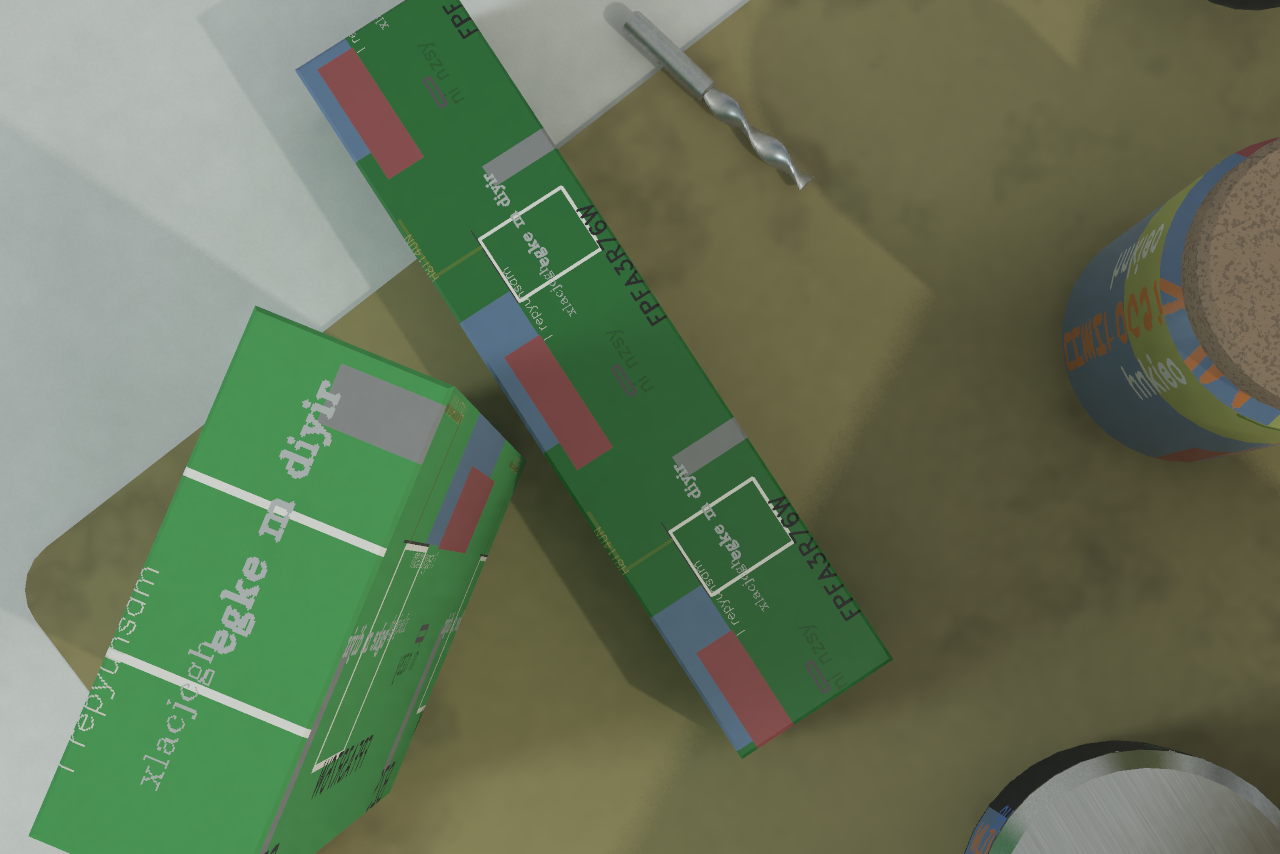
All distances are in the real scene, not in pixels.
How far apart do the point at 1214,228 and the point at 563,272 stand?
0.157m

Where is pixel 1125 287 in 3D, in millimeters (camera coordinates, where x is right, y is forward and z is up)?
(110, 423, 32)

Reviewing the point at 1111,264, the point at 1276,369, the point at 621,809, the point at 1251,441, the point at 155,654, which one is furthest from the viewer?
the point at 621,809

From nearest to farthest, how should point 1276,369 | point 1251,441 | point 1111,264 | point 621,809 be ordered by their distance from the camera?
point 1276,369
point 1251,441
point 1111,264
point 621,809

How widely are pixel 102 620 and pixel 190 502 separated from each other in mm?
200

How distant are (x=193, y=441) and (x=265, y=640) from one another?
201mm

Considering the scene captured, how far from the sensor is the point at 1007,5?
0.501 m

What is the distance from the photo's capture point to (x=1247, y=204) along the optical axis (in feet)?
1.232

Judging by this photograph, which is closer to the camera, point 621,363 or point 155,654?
point 155,654

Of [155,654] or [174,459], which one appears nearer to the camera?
[155,654]

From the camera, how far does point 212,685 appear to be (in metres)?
0.300

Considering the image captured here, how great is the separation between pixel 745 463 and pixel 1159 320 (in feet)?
0.349

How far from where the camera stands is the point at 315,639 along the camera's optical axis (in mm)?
301

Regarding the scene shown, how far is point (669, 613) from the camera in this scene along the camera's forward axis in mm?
450

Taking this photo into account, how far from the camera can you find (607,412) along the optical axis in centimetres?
45.4

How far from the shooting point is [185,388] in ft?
1.622

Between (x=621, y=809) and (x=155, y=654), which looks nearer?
(x=155, y=654)

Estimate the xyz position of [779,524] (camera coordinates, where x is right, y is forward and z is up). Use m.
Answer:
(0.034, 0.452, -0.024)

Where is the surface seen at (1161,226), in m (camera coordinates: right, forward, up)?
(0.113, 0.404, 0.043)

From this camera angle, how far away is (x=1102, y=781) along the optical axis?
1.472ft

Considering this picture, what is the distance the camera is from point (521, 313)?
45.7 centimetres

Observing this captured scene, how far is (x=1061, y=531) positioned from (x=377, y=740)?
0.192 meters

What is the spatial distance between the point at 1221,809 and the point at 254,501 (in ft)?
0.857
